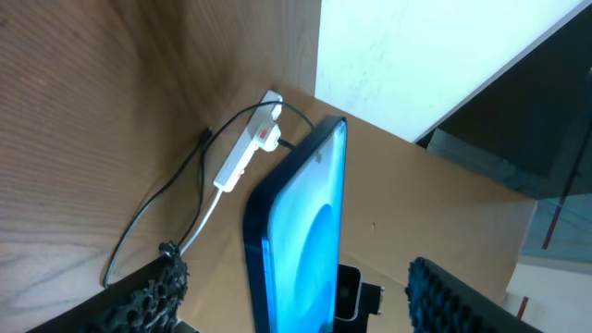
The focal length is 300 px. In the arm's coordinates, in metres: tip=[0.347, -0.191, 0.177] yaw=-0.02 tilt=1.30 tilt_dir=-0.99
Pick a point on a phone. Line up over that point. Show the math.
Phone: pixel (292, 212)
Where the gripper would land: (290, 271)
Offset right in the image ~ 0.016 m
Offset up in the image ~ 0.010 m
Image right, in the arm's axes = (cos(yaw), sin(yaw)) = (cos(-0.02), sin(-0.02)) = (1.000, -0.020)
Image up, in the arm's axes = (-sin(yaw), cos(yaw)) = (0.020, 1.000)
Move = offset right * image right + offset up * image up = 0.016 * (1.000, -0.020) + 0.010 * (0.020, 1.000) = (0.016, 0.010) m
Goal = tip + move = (0.347, -0.191) + (0.016, 0.010) = (0.363, -0.181) m
Length of the move = sqrt(0.016**2 + 0.010**2) = 0.019 m
Already lined up (within 0.02 m)? 0.019 < 0.02, so yes
